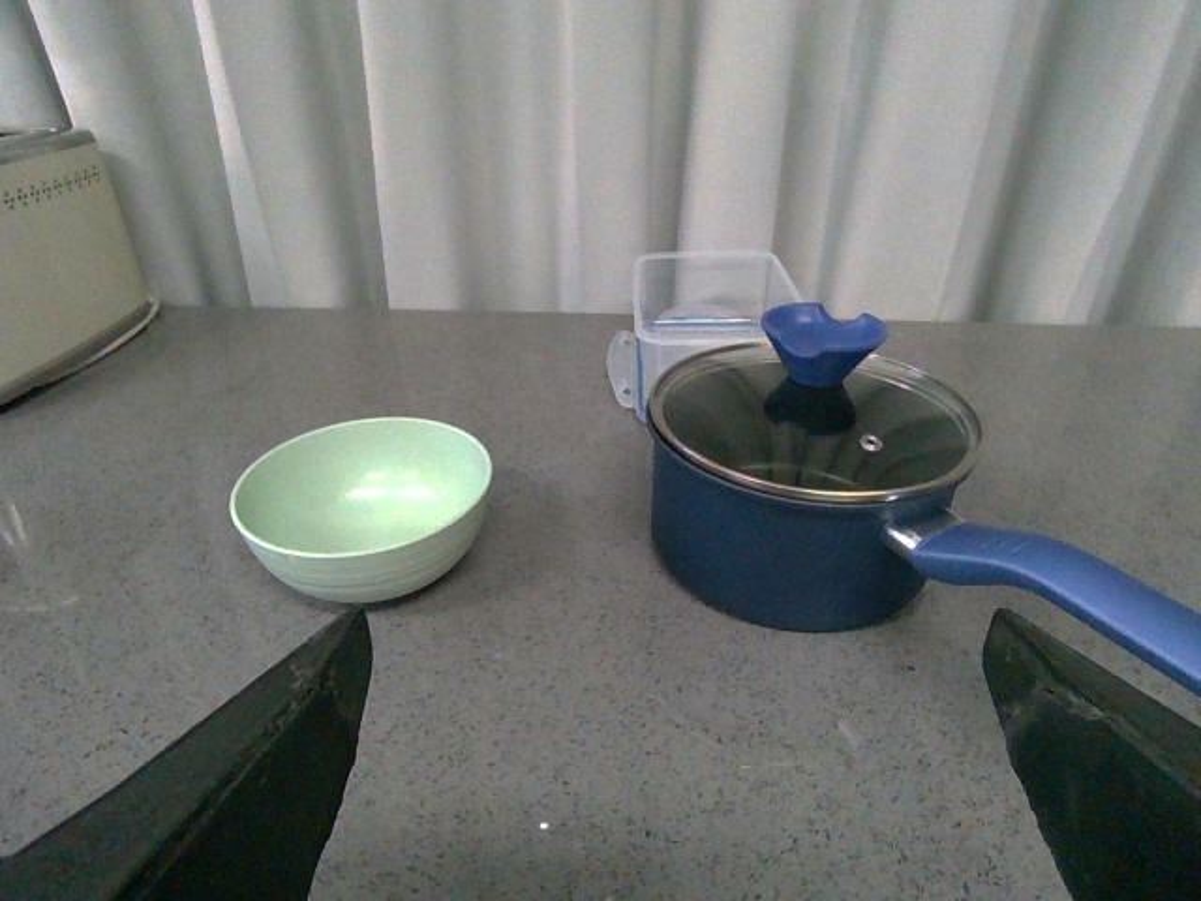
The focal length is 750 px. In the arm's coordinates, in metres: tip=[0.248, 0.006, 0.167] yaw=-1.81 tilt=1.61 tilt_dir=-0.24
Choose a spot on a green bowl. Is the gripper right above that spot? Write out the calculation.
Green bowl: pixel (364, 509)
Going straight down, the gripper lands: below the image
Error right in the image ≈ -0.156 m
Error up in the image ≈ 0.308 m
Image right, in the arm's axes = (cos(yaw), sin(yaw)) = (cos(-1.81), sin(-1.81)) = (-0.237, -0.972)
Image up, in the arm's axes = (-sin(yaw), cos(yaw)) = (0.972, -0.237)
Move = error right × image right + error up × image up = -0.156 × (-0.237, -0.972) + 0.308 × (0.972, -0.237) = (0.336, 0.079) m
New position = tip + move = (0.248, 0.006) + (0.336, 0.079) = (0.584, 0.085) m
Length of the move = √(0.336² + 0.079²) = 0.345 m
Lined up (within 0.02 m)? 0.345 ≥ 0.02, so no
